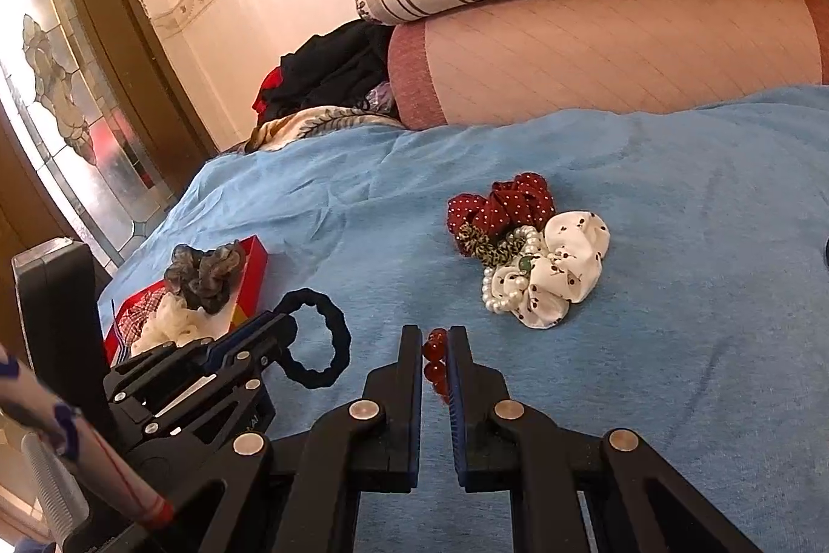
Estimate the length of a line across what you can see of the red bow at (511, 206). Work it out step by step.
Real size ≈ 8.8 cm
Endpoints: (448, 228), (550, 194)
Size in the image = sqrt((550 - 448)^2 + (228 - 194)^2) = 108 px
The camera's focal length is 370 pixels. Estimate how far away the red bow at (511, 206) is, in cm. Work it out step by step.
Depth = focal length * real size / size in the image = 370 * 8.8 / 108 = 30.1 cm
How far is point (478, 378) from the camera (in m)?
0.089
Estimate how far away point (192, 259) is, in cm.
36.6
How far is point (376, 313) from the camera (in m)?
0.284
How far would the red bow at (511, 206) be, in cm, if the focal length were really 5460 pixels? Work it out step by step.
Depth = focal length * real size / size in the image = 5460 * 8.8 / 108 = 444.9 cm
